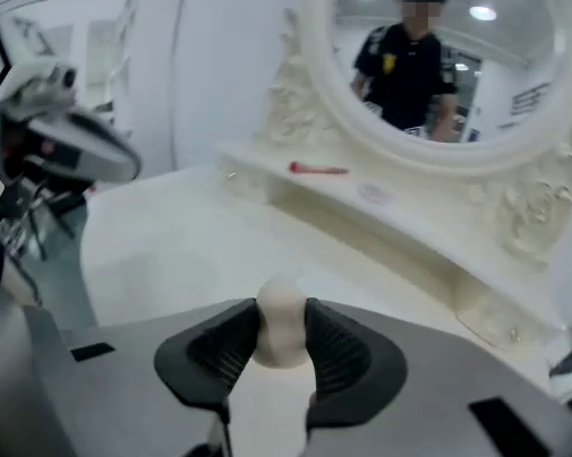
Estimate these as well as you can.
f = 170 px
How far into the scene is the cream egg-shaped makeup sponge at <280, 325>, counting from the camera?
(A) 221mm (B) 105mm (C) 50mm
(B) 105mm

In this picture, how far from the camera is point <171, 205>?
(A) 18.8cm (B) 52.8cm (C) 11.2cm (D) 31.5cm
(D) 31.5cm

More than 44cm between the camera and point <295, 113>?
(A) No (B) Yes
(A) No

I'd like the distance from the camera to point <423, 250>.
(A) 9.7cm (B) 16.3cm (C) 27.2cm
(C) 27.2cm

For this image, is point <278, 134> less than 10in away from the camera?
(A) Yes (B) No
(B) No

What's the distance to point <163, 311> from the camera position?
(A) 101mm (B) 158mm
(B) 158mm

